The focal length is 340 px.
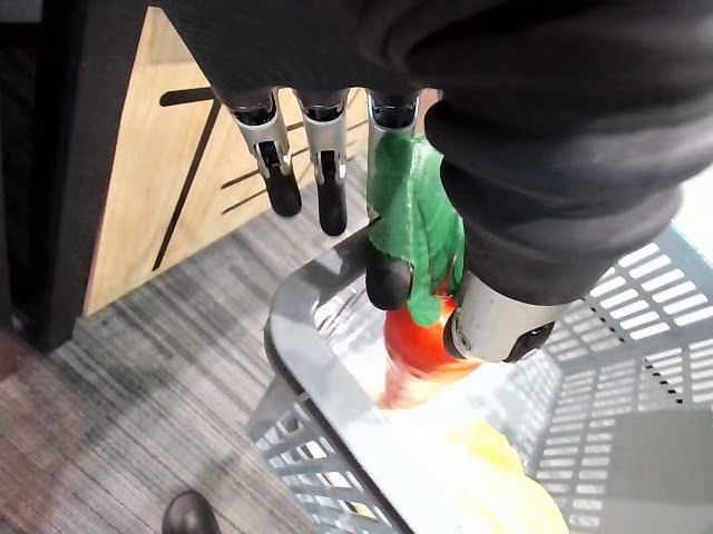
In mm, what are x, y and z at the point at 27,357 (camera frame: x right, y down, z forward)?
(-553, 132, 543)

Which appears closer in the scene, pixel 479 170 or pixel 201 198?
pixel 479 170

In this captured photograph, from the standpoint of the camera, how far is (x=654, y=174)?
0.05 meters

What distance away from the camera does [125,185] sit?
41.3cm

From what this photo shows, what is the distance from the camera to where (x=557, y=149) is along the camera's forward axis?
5.3cm

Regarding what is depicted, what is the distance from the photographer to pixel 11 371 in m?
0.53

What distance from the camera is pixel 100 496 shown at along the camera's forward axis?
1.754ft

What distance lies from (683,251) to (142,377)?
780 mm

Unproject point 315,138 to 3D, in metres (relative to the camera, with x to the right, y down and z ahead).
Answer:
(-0.022, -0.060, 0.146)

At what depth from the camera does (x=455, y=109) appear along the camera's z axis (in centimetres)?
6.3

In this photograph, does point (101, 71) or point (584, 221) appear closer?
point (584, 221)

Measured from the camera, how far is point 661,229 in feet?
0.23

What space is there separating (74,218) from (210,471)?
19.04 inches

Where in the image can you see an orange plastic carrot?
[418, 339]

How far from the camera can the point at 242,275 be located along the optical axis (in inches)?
30.69

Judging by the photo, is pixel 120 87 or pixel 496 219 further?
pixel 120 87

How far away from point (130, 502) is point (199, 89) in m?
0.64

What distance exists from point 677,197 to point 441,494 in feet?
0.43
